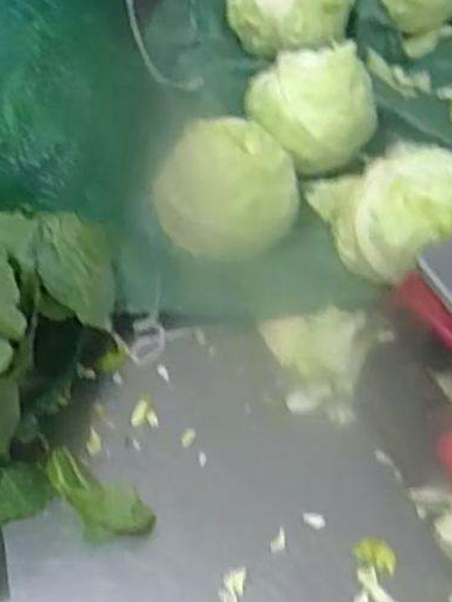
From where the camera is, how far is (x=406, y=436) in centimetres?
54.5

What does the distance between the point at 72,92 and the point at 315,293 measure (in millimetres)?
273

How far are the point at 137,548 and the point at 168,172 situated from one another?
0.314 metres

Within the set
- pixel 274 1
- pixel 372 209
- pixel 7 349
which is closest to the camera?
pixel 7 349

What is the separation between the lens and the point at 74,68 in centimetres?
69.1

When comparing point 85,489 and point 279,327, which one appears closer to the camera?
point 85,489

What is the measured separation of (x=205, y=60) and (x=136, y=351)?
41.2 cm

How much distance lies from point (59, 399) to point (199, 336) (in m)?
0.122

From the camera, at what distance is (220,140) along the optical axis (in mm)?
642

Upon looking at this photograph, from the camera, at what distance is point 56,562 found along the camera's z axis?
1.646 feet

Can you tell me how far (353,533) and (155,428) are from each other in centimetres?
16.1

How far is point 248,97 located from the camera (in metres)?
0.762

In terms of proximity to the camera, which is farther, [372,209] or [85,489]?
[372,209]

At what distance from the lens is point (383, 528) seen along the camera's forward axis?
508mm

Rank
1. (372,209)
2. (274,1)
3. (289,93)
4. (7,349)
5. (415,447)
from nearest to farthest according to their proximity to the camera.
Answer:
(7,349)
(415,447)
(372,209)
(289,93)
(274,1)

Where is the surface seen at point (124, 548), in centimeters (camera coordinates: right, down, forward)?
(-6.7, 16.3, 50.7)

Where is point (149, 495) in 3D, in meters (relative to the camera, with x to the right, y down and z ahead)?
(-0.053, 0.134, 0.536)

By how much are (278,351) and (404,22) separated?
526mm

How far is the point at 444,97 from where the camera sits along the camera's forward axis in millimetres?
858

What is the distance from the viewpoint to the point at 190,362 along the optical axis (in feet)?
2.022

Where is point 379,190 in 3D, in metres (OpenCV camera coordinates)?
(0.118, -0.084, 0.613)

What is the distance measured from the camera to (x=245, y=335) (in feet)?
2.052

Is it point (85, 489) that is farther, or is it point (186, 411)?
point (186, 411)
